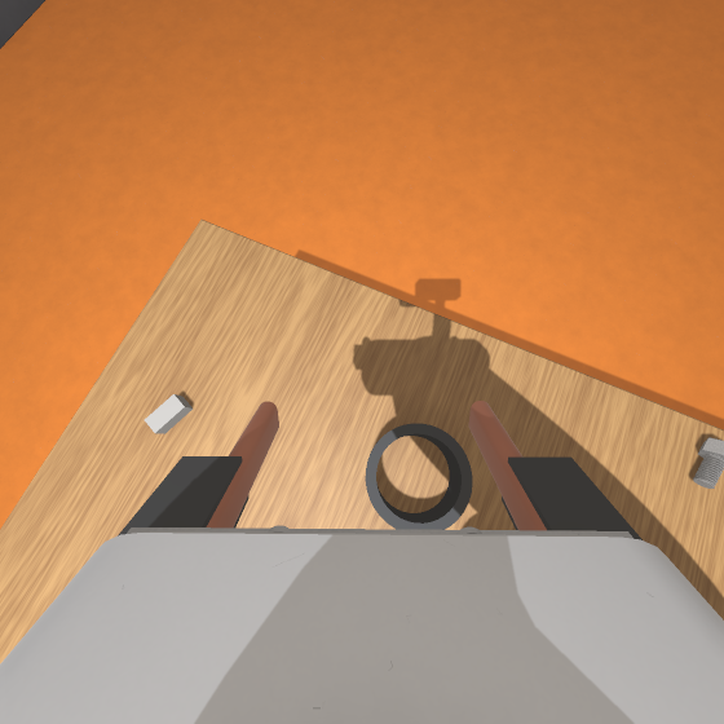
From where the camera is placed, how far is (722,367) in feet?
3.283

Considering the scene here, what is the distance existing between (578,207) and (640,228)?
8.11 inches

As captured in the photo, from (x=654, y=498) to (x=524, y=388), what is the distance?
0.161m

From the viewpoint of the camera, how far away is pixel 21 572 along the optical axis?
33.7 cm

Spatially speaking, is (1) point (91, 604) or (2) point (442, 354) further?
(2) point (442, 354)

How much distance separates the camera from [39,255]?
1151mm

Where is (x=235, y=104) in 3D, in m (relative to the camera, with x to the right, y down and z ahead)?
(-0.479, -0.979, 1.293)

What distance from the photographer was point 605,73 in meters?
1.286

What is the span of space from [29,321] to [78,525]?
1119 millimetres

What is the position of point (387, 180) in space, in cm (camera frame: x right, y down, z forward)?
(8.8, -63.6, 119.1)

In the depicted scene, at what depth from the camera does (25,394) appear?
1.032m

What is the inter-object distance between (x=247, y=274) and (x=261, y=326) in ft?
0.230

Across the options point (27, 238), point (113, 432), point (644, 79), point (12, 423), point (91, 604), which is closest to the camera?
point (91, 604)

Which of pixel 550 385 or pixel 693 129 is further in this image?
pixel 693 129

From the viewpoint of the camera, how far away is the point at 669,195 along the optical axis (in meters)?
1.148

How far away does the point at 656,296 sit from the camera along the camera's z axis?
1060 mm

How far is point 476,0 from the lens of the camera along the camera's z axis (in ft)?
4.582
